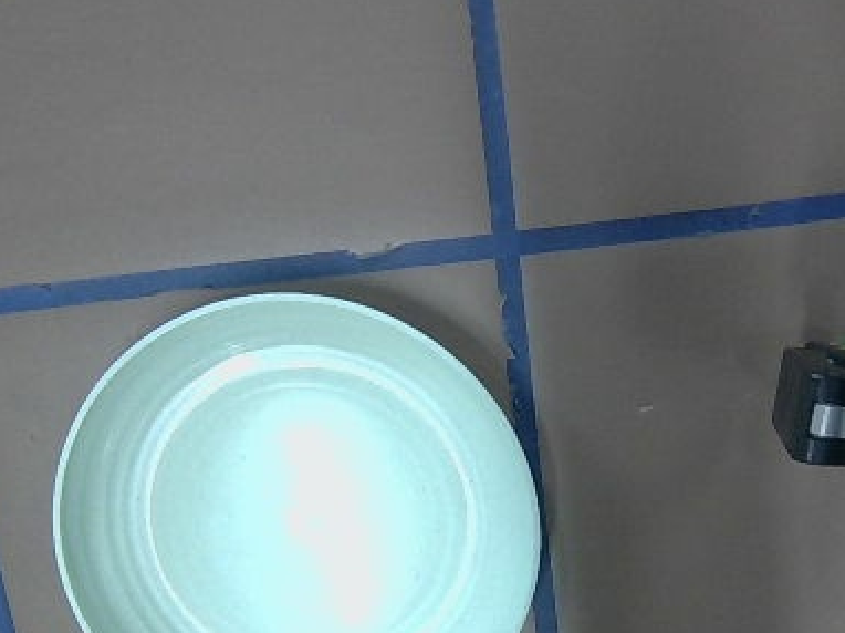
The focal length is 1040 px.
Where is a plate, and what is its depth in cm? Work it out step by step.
Location: (295, 521)
Endpoints: (59, 464), (533, 585)
Apparent size = √((533 − 59)² + (585 − 464)²) = 489 px
Actual size ≈ 19.7 cm
Depth = focal length × actual size ÷ apparent size = 1040 × 19.7 ÷ 489 = 41.9 cm
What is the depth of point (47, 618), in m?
0.455
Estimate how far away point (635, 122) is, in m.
0.404
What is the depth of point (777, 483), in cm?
43.8
